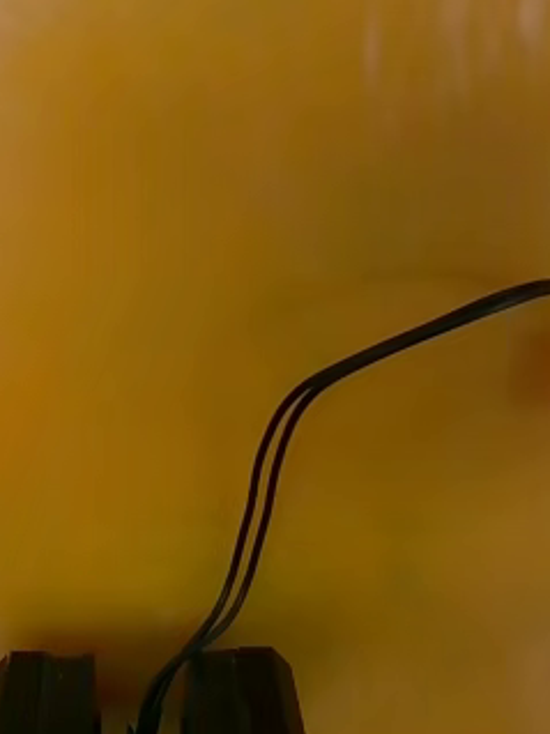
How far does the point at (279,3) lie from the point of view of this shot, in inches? 3.3 inches.
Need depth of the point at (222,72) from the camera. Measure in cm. 8.5 centimeters.
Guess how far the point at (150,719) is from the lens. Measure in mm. 106 millimeters.
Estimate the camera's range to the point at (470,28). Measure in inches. 3.4 inches.
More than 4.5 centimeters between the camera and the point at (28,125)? Yes.
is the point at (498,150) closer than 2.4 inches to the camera No.
